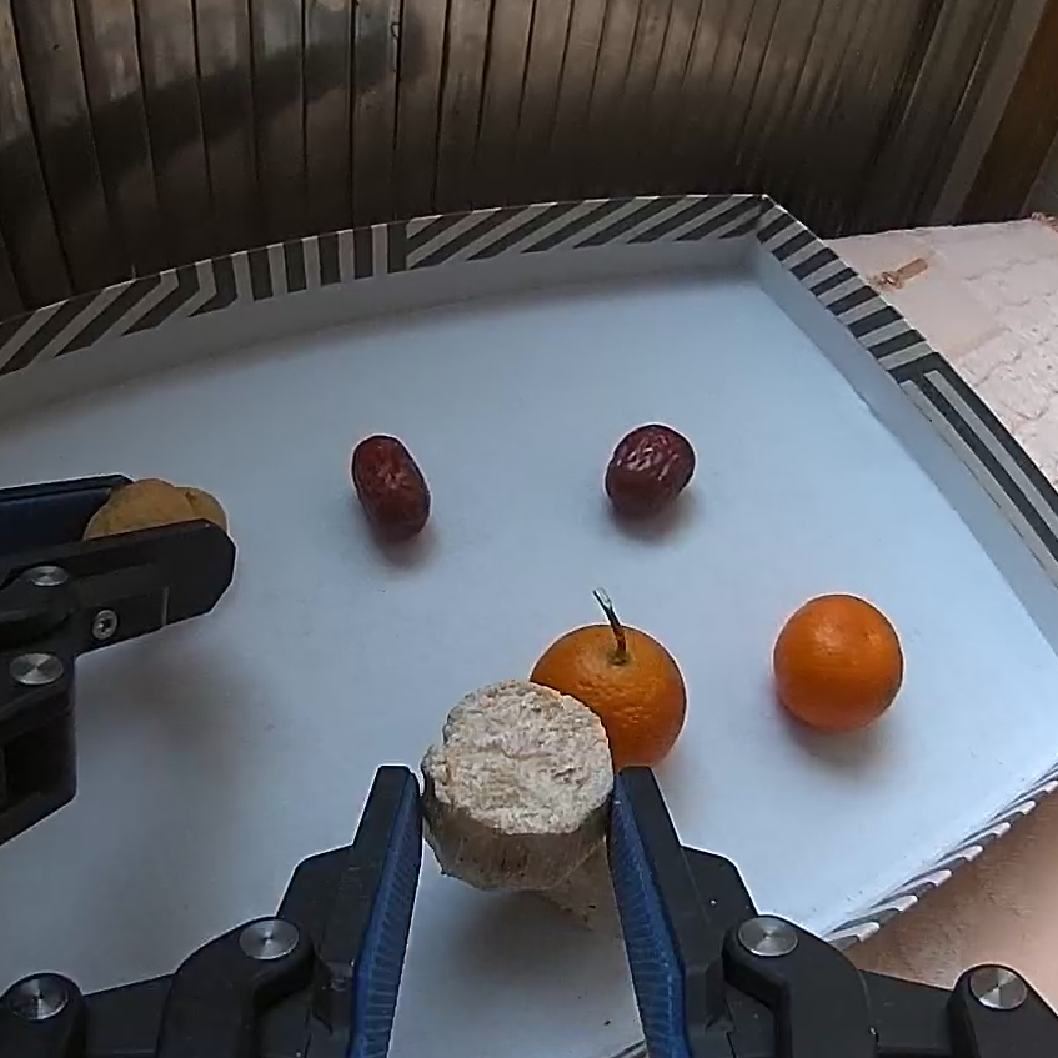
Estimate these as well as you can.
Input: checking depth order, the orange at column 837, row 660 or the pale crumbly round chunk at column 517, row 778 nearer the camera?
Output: The pale crumbly round chunk, by the look of it.
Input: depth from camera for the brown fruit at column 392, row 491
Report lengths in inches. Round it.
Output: It's about 7 in away.
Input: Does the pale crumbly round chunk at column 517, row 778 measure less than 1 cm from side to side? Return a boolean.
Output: False
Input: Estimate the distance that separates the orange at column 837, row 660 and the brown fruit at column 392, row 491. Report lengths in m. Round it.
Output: I'd say 0.11 m.
